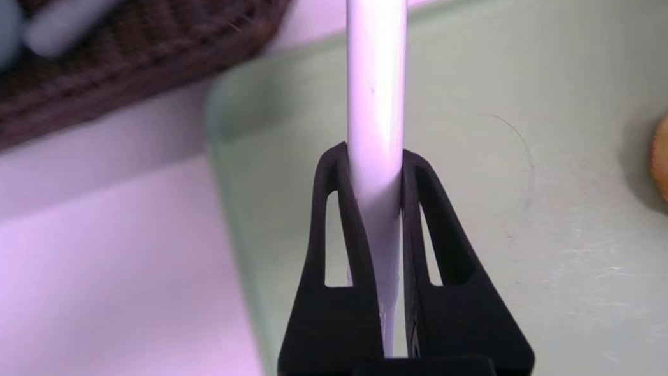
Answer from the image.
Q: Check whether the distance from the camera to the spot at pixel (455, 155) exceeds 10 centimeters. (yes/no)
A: yes
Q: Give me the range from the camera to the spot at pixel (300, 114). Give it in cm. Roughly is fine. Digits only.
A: 26
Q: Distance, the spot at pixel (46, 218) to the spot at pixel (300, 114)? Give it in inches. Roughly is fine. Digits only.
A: 8
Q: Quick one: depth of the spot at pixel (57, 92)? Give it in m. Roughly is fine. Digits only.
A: 0.18
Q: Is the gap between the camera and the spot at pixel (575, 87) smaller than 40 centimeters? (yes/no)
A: yes
